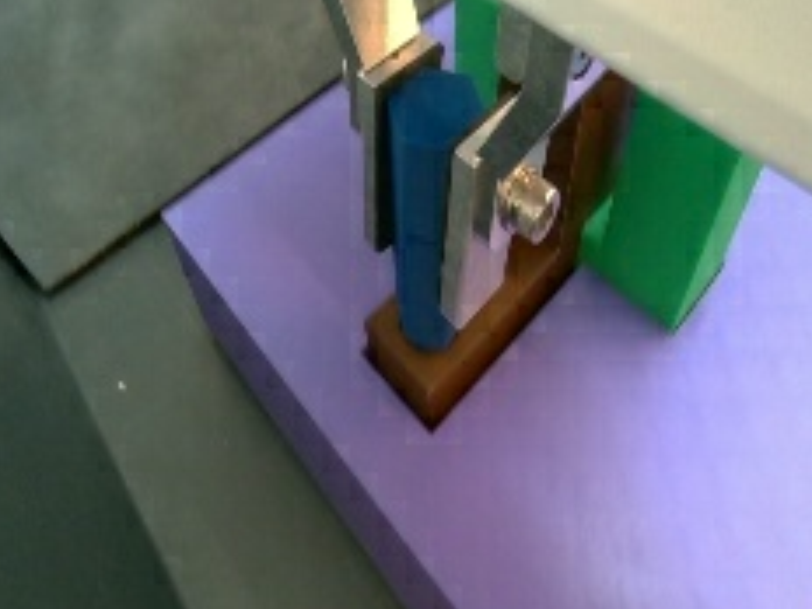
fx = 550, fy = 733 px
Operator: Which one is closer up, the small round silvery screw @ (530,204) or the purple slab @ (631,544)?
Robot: the small round silvery screw
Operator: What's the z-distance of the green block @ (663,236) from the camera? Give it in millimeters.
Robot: Roughly 161 mm from the viewpoint.
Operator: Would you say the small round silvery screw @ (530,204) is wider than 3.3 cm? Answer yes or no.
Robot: no
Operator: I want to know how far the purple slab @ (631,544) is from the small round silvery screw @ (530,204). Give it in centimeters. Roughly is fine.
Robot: ~8 cm
